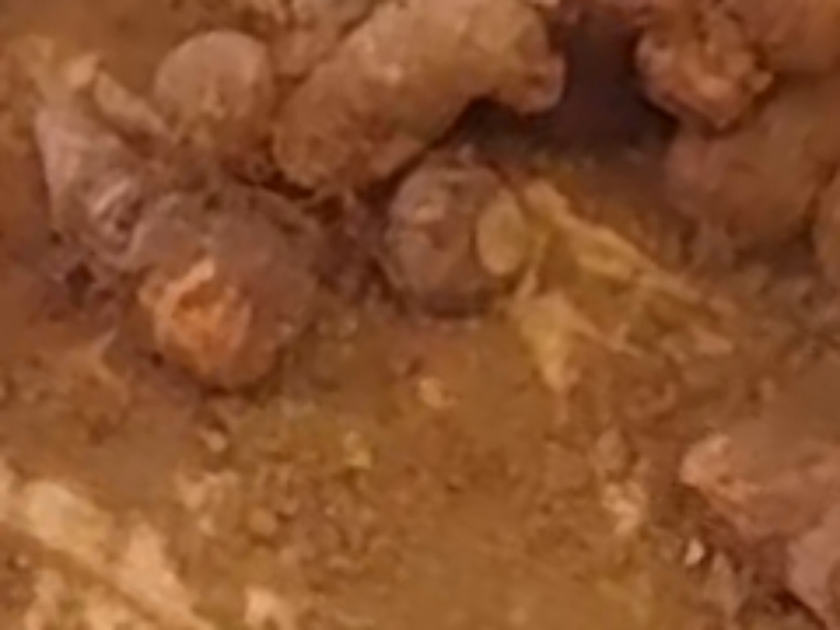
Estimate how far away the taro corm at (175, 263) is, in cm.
53.9
